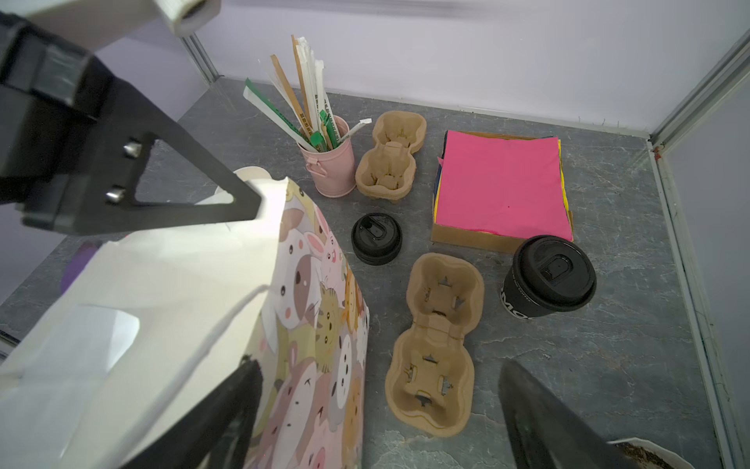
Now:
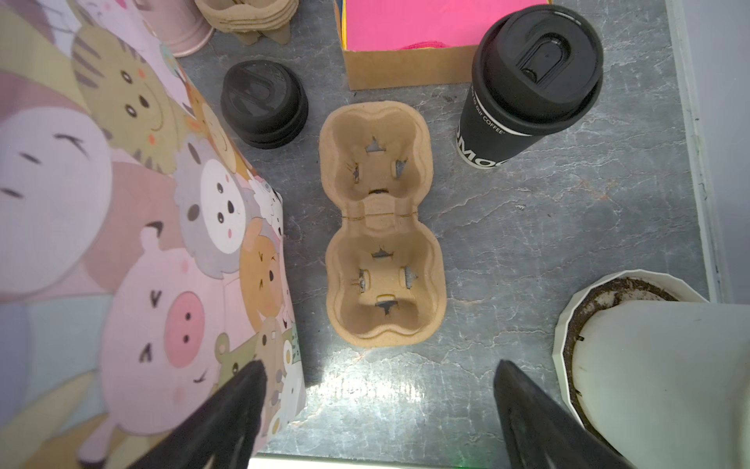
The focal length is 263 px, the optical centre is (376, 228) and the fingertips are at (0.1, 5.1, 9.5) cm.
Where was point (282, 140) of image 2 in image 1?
[381, 262]
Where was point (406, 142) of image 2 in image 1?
[466, 287]
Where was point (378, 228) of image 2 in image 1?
[434, 339]
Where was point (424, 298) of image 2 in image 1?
[453, 406]
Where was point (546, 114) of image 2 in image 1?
[556, 299]
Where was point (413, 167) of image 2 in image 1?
[468, 307]
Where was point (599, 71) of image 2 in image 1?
[592, 282]
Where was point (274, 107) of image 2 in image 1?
[383, 244]
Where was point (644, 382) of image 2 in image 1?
out of view
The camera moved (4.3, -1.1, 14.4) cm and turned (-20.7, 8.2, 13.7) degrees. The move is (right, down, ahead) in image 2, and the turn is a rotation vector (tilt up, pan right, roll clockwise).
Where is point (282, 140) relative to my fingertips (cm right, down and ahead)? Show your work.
In image 1: (381, 262)
Lens distortion: small
Corrected for the turn = (381, 262) rotated by (20.7, -8.2, -13.7) degrees = (339, 169)
Shift in x = 339 − 282 = 57 px
Pixels from centre = 339 − 376 = -37 px
Depth = (focal length × move right − pixels from centre × move ahead) / shift = (263 × 4.3 − (-37) × 14.4) / 57 = (1130.9 − (-532.8)) / 57 = 1663.7 / 57 = 29.2 cm
Right of the camera ≈ -10.4 cm
Down from the camera ≈ -9.1 cm
From the fingertips = (right, down, depth) − fingertips = (-10.4, -9.1, 29.2) − (0.1, 5.1, 9.5) = (-10.5, -14.2, 19.7) cm
Would closing now pinch that exact spot? no
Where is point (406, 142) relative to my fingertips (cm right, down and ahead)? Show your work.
In image 1: (466, 287)
Lens distortion: small, but non-square pixels can throw off triangulation
Depth ≈ 27.3 cm
Right of the camera ≈ 3.0 cm
Down from the camera ≈ -8.3 cm
From the fingertips = (right, down, depth) − fingertips = (3.0, -8.3, 27.3) − (0.1, 5.1, 9.5) = (2.9, -13.4, 17.8) cm
Would closing now pinch that exact spot? no
